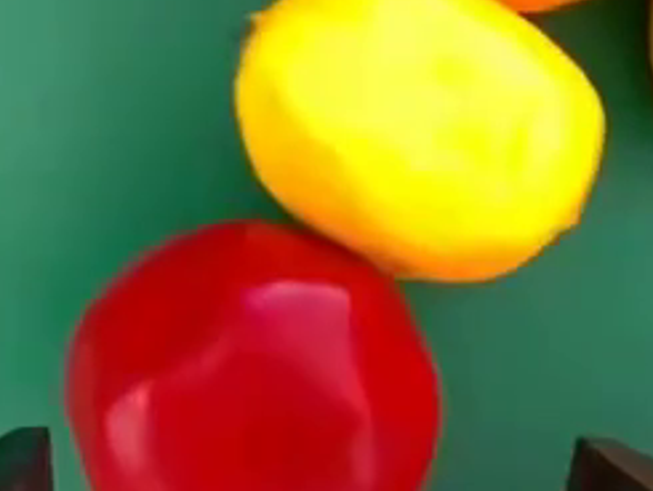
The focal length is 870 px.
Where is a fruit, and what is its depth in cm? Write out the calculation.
Pixel: (251, 380)
Edge pixels: (92, 481), (420, 340)
Span in the image = √((420 - 92)² + (481 - 340)²) = 357 px
True span ≈ 5.9 cm
Distance = focal length · true span / span in the image = 870 · 5.9 / 357 = 14.4 cm
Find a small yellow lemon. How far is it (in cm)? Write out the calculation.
Pixel: (417, 105)
Edge pixels: (254, 30), (580, 211)
Span in the image = √((580 - 254)² + (211 - 30)²) = 373 px
True span ≈ 6.5 cm
Distance = focal length · true span / span in the image = 870 · 6.5 / 373 = 15.2 cm
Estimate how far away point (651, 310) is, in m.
0.201
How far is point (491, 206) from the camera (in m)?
0.144
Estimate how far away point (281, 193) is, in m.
0.156
